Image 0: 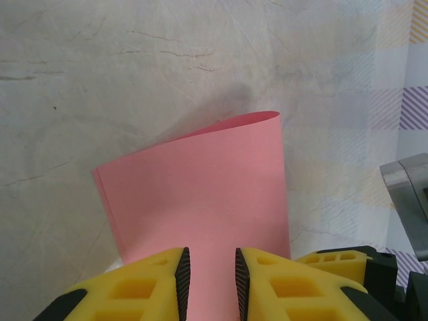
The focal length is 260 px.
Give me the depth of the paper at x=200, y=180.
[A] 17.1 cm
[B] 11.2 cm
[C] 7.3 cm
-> B
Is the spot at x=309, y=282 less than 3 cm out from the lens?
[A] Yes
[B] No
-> B
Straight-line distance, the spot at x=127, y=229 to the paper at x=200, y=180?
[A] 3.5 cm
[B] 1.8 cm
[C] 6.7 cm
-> A
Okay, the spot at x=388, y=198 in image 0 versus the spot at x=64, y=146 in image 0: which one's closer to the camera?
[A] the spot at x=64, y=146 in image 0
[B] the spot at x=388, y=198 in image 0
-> A
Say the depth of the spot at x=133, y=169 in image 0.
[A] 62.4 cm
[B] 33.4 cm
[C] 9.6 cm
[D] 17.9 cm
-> C
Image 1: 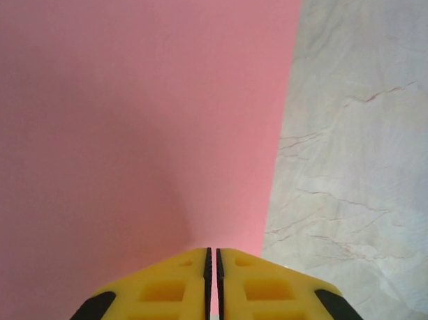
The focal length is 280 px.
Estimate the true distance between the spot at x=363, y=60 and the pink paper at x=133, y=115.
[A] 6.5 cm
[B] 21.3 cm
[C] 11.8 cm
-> C
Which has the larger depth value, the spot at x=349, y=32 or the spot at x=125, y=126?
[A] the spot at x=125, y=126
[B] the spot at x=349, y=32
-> B
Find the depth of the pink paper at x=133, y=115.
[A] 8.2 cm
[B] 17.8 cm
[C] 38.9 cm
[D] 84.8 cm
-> A
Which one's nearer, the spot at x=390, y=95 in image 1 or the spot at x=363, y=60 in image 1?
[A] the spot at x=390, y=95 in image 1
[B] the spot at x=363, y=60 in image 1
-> B
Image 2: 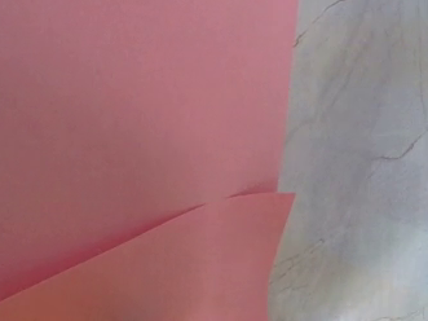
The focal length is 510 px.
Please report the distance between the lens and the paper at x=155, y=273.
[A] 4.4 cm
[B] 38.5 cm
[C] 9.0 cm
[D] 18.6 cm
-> C
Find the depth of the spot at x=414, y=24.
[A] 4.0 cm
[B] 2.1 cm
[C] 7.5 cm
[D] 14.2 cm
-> D
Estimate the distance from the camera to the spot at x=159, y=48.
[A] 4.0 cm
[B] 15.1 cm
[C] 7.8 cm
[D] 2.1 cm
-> C
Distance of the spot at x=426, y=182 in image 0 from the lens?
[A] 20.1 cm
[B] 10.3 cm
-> B
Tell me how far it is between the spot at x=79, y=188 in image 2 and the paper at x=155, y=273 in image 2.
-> 2.5 cm.
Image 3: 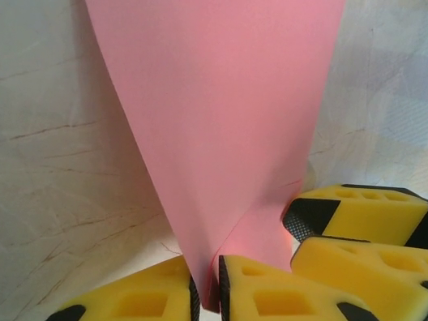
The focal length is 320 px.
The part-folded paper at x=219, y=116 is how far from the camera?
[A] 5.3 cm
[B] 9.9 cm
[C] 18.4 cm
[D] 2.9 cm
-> B
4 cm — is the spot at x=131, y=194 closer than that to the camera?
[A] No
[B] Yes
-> A
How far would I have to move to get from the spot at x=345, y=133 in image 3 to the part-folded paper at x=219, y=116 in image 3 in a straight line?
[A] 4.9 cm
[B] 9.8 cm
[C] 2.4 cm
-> B
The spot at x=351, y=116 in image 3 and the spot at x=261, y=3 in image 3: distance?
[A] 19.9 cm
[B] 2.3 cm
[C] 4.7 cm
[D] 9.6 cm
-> D
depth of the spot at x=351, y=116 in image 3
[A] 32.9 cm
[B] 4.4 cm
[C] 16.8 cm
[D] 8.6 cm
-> C
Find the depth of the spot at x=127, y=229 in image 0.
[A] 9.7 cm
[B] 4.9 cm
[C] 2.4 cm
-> A
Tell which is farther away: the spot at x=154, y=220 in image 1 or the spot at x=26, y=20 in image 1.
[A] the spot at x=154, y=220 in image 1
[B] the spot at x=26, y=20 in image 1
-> A
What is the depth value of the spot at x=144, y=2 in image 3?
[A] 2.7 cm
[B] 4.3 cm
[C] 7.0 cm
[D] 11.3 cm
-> C
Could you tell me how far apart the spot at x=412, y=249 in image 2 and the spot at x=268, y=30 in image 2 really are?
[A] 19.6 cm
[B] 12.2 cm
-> B
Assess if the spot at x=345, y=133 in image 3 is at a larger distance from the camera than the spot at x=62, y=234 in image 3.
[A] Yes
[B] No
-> A
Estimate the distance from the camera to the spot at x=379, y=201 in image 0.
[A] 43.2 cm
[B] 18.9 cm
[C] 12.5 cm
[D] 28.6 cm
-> A
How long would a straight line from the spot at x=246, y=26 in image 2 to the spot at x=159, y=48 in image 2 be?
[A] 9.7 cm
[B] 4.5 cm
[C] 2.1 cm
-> C
